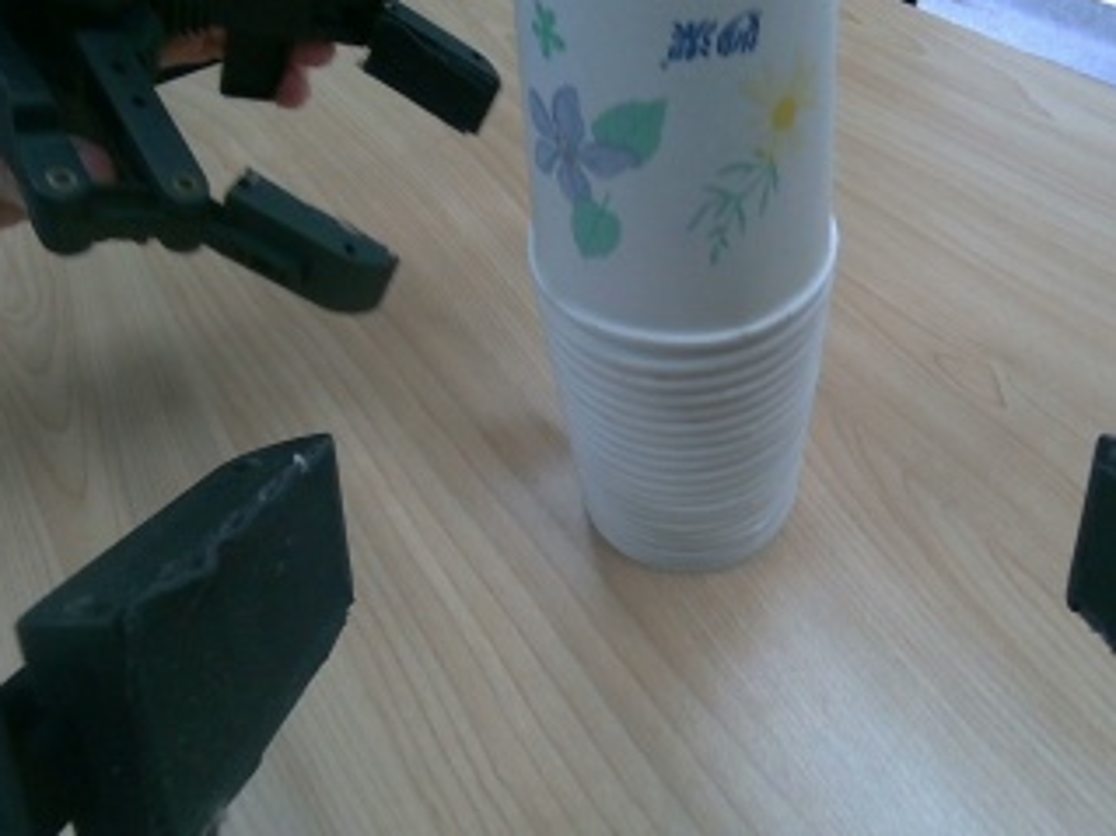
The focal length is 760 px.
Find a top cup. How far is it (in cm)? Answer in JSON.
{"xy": [680, 85], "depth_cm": 12.0}
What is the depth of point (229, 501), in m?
0.072
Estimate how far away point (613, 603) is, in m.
0.235
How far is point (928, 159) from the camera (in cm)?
36.4
